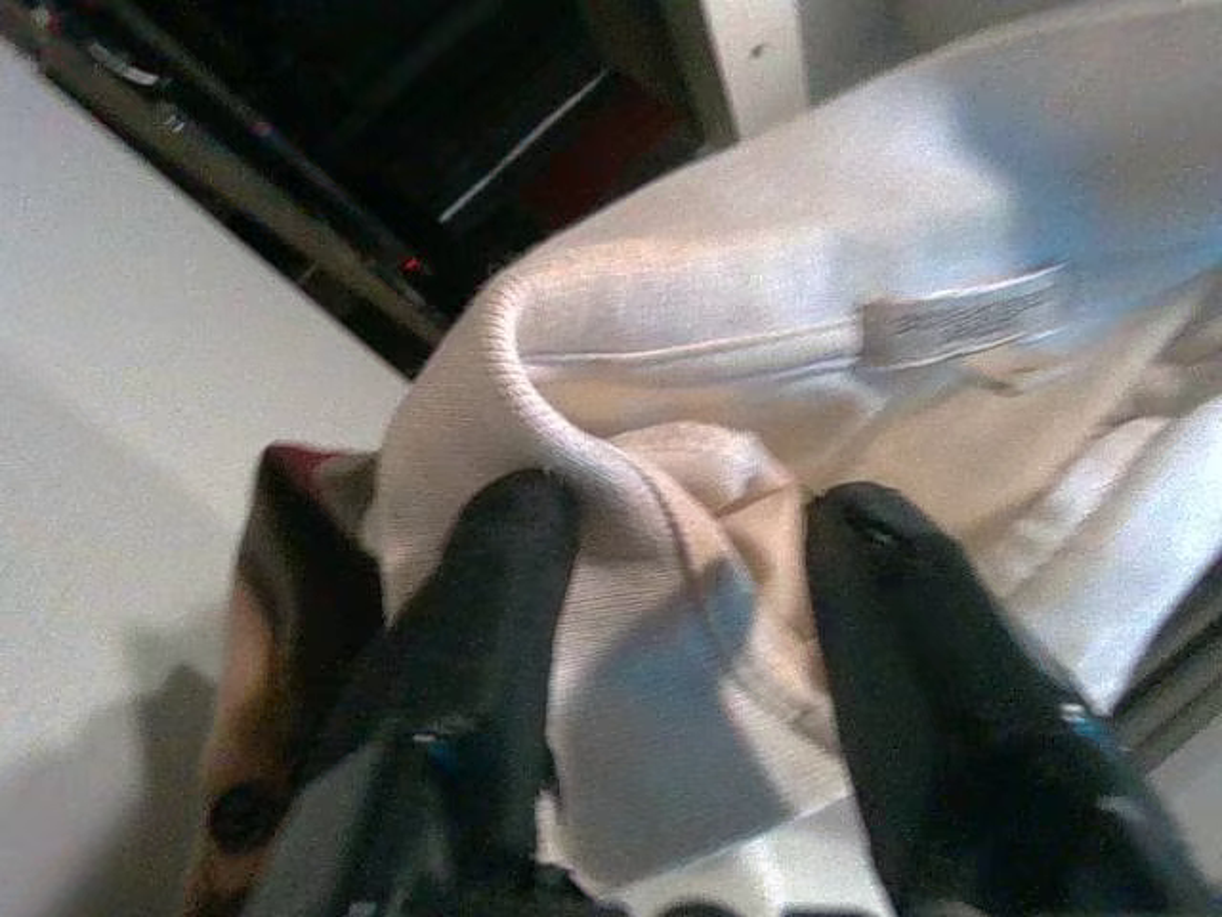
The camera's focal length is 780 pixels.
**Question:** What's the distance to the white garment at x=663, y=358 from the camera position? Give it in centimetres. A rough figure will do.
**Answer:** 11 cm.

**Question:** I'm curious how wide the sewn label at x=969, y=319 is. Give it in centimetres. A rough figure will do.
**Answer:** 1 cm.

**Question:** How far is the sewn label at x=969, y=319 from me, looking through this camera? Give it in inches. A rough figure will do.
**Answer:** 5 in.

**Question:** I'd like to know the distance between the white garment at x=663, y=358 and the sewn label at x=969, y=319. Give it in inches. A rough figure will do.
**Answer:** 2 in.

